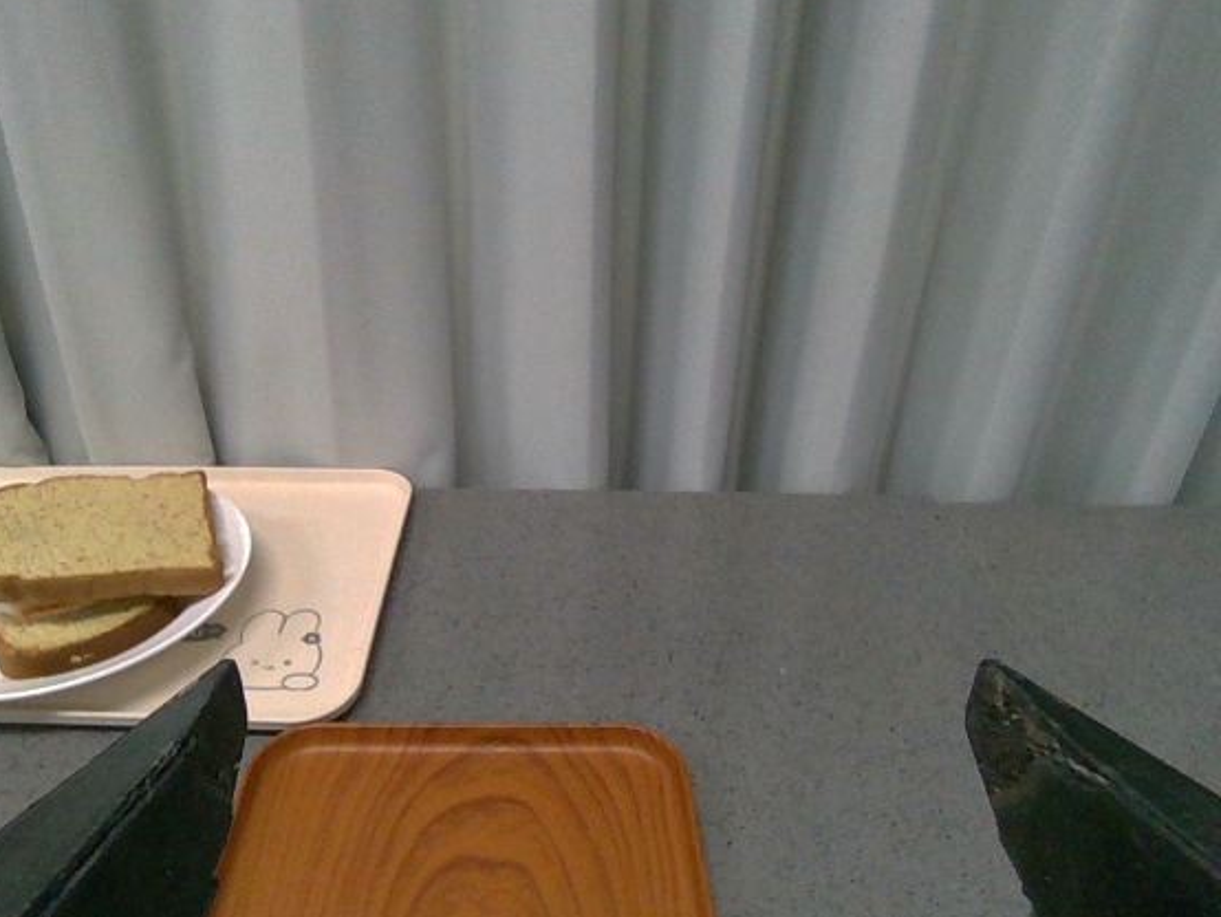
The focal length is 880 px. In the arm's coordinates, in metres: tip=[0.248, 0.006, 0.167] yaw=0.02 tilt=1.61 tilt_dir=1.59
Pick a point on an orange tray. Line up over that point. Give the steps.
Orange tray: at (439, 860)
Where the gripper would land: below the image
Offset right in the image ≈ -0.051 m
Offset up in the image ≈ 0.197 m
Image right, in the arm's axes = (cos(yaw), sin(yaw)) = (cos(0.02), sin(0.02)) = (1.000, 0.020)
Image up, in the arm's axes = (-sin(yaw), cos(yaw)) = (-0.020, 1.000)
Move = offset right × image right + offset up × image up = -0.051 × (1.000, 0.020) + 0.197 × (-0.020, 1.000) = (-0.055, 0.196) m
New position = tip + move = (0.248, 0.006) + (-0.055, 0.196) = (0.193, 0.202) m
Distance to move = √((-0.055)² + 0.196²) = 0.204 m
Lined up before moving (within 0.02 m)? 0.204 ≥ 0.02, so no
